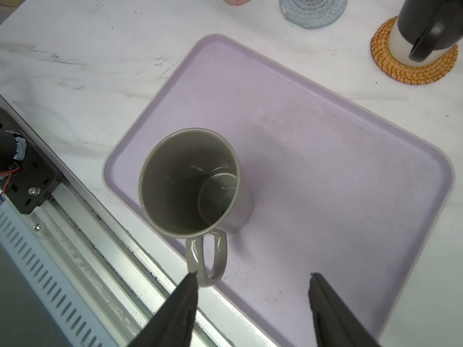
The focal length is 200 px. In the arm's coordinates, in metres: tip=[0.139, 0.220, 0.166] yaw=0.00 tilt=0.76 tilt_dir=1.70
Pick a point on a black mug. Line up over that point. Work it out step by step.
Black mug: at (433, 23)
Going straight down, the gripper lands at: (270, 259)
Gap right in the picture ≈ 0.163 m
Gap up in the picture ≈ 0.206 m
Picture right, in the arm's axes = (cos(yaw), sin(yaw)) = (cos(0.00), sin(0.00)) = (1.000, 0.000)
Picture up, in the arm's axes = (-sin(yaw), cos(yaw)) = (0.000, 1.000)
Move = gap right × picture right + gap up × picture up = 0.163 × (1.000, 0.000) + 0.206 × (0.000, 1.000) = (0.163, 0.206) m
New position = tip + move = (0.139, 0.220) + (0.163, 0.206) = (0.302, 0.426) m
Distance to move = √(0.163² + 0.206²) = 0.263 m
Lined up already (within 0.02 m)? 0.263 ≥ 0.02, so no
